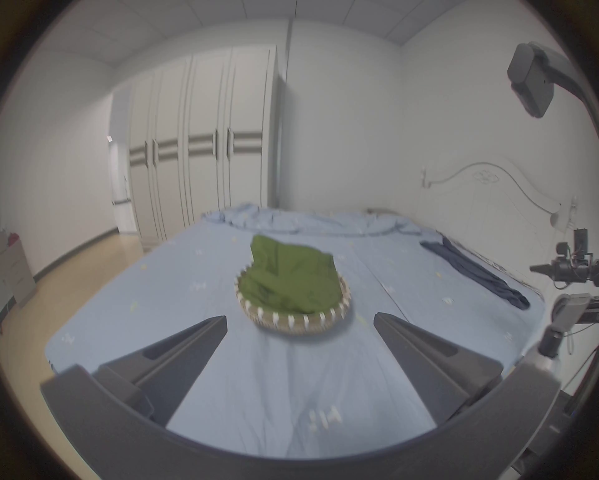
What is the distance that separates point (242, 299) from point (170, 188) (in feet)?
5.349

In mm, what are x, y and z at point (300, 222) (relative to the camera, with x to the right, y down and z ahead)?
(6, -114, 1011)

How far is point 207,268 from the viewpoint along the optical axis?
0.533 metres

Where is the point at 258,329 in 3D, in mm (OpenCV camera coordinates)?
(-92, 199, 325)

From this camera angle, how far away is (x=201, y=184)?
4.249ft

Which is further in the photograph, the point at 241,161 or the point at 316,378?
the point at 241,161

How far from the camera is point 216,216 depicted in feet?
3.508

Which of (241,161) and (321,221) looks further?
(241,161)

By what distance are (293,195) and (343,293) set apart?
1.680 m

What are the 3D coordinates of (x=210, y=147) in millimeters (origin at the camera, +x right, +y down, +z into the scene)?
(-780, -801, 1176)

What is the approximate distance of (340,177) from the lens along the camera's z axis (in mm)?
1840

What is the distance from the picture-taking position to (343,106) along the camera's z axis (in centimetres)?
150.5

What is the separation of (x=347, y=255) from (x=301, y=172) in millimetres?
1404

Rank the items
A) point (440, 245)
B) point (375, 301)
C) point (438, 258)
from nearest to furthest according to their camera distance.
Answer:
point (375, 301), point (438, 258), point (440, 245)

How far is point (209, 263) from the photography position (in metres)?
0.565

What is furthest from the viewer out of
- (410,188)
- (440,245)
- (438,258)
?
(410,188)

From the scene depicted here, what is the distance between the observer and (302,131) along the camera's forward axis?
160.9cm

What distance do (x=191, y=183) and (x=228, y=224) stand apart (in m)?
0.731

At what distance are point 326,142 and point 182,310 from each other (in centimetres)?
196.3

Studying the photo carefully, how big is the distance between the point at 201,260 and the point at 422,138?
7.224 ft

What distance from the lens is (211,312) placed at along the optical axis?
35.0 cm

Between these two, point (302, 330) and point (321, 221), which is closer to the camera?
point (302, 330)

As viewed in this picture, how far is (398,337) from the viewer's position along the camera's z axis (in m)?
0.066
